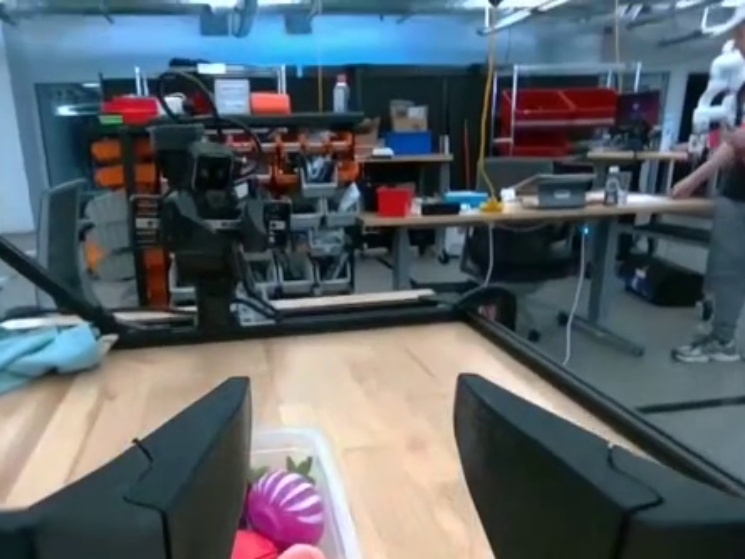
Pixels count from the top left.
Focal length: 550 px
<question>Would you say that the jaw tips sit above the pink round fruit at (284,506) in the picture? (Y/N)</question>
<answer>Y</answer>
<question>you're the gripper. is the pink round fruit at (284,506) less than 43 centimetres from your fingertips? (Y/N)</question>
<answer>Y</answer>
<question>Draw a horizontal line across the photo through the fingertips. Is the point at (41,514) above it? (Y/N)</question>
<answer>N</answer>
